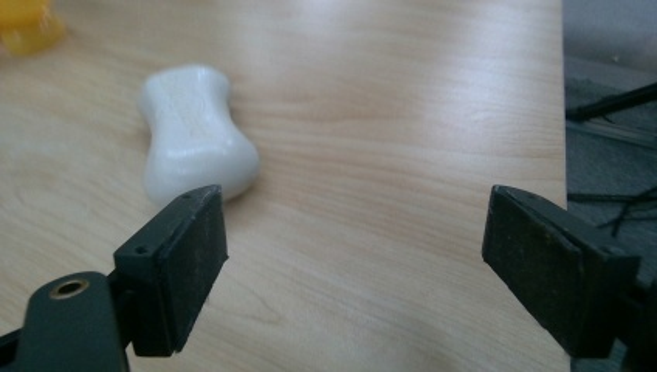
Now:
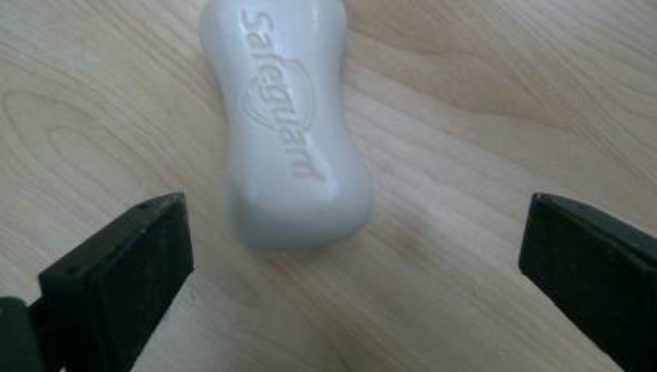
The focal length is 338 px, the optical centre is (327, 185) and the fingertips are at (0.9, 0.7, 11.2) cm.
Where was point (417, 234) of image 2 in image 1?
[310, 195]
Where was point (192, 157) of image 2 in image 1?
[131, 184]
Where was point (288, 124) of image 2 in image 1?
[186, 114]
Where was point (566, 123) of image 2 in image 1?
[397, 114]
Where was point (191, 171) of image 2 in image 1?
[128, 191]
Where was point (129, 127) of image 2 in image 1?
[82, 176]
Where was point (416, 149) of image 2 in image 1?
[298, 147]
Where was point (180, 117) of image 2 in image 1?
[122, 163]
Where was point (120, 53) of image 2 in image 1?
[82, 139]
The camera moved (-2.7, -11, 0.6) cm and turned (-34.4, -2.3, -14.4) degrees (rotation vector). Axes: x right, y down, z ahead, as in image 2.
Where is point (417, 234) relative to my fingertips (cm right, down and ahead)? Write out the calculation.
In image 1: (310, 195)
Lens distortion: small
Without the rotation = (310, 195) rotated by (34.4, 2.3, 14.4) degrees = (349, -33)
Parallax in y = -33 − 234 = -267 px
Pixels from centre = -33 − 185 = -218 px
Depth = (focal length × move down − pixels from centre × move ahead) ÷ parallax = (338 × (-11) − (-218) × 0.6) ÷ (-267) = (-3718 − (-130.8)) ÷ (-267) = -3587.2 ÷ (-267) = 13.4 cm
Right of the camera = (x − centre x) × depth ÷ focal length = (417 − 327) × 13.4 ÷ 338 = 3.6 cm
Down from the camera = (y − centre y) × depth ÷ focal length = (234 − 185) × 13.4 ÷ 338 = 1.9 cm
Offset = (right, down, depth) − fingertips = (3.6, 1.9, 13.4) − (0.9, 0.7, 11.2) = (2.7, 1.2, 2.2) cm
Between the fingers? no
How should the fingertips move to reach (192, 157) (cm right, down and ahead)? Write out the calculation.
In image 1: (131, 184)
Lens distortion: small
Without the rotation = (131, 184) rotated by (34.4, 2.3, 14.4) degrees = (137, -109)
Parallax in y = -109 − 157 = -266 px
Pixels from centre = -109 − 185 = -294 px
Depth = (focal length × move down − pixels from centre × move ahead) ÷ parallax = (338 × (-11) − (-294) × 0.6) ÷ (-266) = (-3718 − (-176.4)) ÷ (-266) = -3541.6 ÷ (-266) = 13.3 cm
Right of the camera = (x − centre x) × depth ÷ focal length = (192 − 327) × 13.3 ÷ 338 = -5.3 cm
Down from the camera = (y − centre y) × depth ÷ focal length = (157 − 185) × 13.3 ÷ 338 = -1.1 cm
Offset = (right, down, depth) − fingertips = (-5.3, -1.1, 13.3) − (0.9, 0.7, 11.2) = (-6.2, -1.8, 2.1) cm
Between the fingers? no
